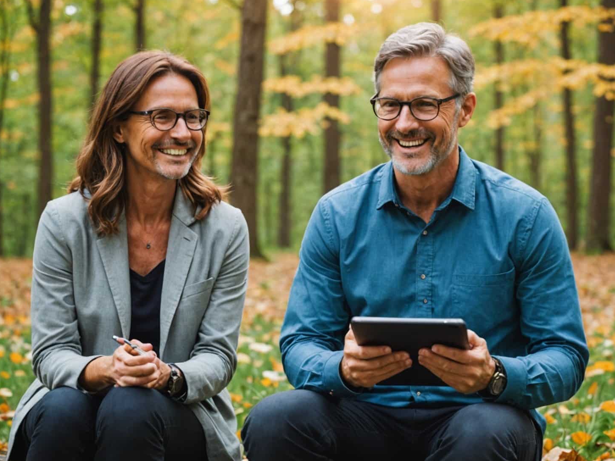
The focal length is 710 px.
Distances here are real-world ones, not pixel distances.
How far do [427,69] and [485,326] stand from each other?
3.09ft

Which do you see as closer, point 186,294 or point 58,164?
point 186,294

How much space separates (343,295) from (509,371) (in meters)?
0.71

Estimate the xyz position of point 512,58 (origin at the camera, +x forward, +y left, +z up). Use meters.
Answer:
(23.92, -6.91, 5.79)

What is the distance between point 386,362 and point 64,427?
1078mm

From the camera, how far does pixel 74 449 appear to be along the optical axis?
2.37 meters

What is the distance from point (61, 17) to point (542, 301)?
1739 centimetres

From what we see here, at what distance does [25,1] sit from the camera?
1632 cm

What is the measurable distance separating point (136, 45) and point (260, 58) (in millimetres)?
7194

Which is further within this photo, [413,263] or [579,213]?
[579,213]

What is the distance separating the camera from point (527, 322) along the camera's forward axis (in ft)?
8.13

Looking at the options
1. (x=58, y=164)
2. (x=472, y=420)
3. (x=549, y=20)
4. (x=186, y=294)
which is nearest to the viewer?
(x=472, y=420)

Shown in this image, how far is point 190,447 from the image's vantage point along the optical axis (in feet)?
8.54

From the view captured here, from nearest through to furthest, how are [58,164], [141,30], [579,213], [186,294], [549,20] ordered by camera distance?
[186,294] < [549,20] < [141,30] < [58,164] < [579,213]

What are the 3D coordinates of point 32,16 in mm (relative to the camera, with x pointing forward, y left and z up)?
(15871, 6094, 4748)

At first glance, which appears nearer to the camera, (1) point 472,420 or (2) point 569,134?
(1) point 472,420

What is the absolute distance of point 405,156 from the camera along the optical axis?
103 inches

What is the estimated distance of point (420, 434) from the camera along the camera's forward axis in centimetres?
246

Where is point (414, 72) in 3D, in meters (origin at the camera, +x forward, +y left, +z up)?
(2.57, -0.39, 0.57)

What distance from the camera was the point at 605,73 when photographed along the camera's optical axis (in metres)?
11.6

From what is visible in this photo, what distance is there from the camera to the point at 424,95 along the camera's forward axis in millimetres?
2578

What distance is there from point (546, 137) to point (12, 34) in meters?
21.7

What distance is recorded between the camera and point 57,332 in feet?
8.80
